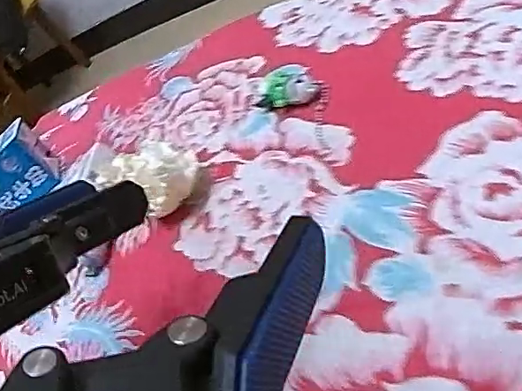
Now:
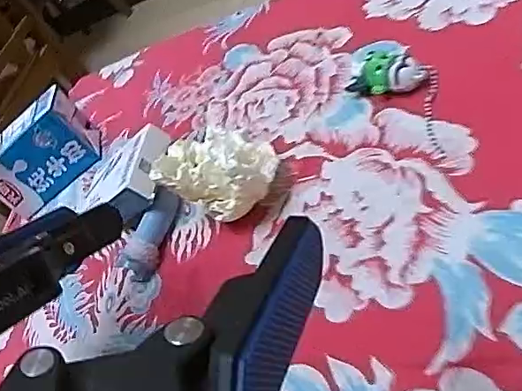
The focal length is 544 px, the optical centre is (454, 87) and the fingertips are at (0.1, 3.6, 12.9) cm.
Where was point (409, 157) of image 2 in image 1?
[302, 155]
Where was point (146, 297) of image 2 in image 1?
[96, 287]
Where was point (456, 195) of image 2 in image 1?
[335, 181]
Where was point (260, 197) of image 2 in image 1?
[185, 195]
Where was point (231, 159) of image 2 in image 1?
[159, 161]
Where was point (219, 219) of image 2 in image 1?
[153, 216]
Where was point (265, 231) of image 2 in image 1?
[190, 224]
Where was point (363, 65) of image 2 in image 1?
[269, 84]
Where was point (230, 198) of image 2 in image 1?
[159, 195]
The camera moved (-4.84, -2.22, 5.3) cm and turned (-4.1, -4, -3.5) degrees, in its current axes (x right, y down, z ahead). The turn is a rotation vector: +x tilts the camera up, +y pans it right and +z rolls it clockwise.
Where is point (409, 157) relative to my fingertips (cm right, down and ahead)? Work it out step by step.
Match in image 1: (302, 155)
Lens distortion: too large to triangulate
Estimated depth ≈ 27.1 cm
Right of the camera = (x − centre x) × depth ÷ focal length = (409 − 454) × 27.1 ÷ 544 = -2.2 cm
Down from the camera = (y − centre y) × depth ÷ focal length = (157 − 87) × 27.1 ÷ 544 = 3.5 cm
From the fingertips = (right, down, depth) − fingertips = (-2.2, 3.5, 27.1) − (0.1, 3.6, 12.9) = (-2.3, -0.1, 14.2) cm
Would closing now pinch that exact spot? no
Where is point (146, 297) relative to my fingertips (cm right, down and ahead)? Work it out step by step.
Match in image 1: (96, 287)
Lens distortion: too large to triangulate
Estimated depth ≈ 26.0 cm
Right of the camera ≈ -17.8 cm
Down from the camera ≈ 12.1 cm
From the fingertips = (right, down, depth) − fingertips = (-17.8, 12.1, 26.0) − (0.1, 3.6, 12.9) = (-17.9, 8.5, 13.1) cm
Would closing now pinch that exact spot? no
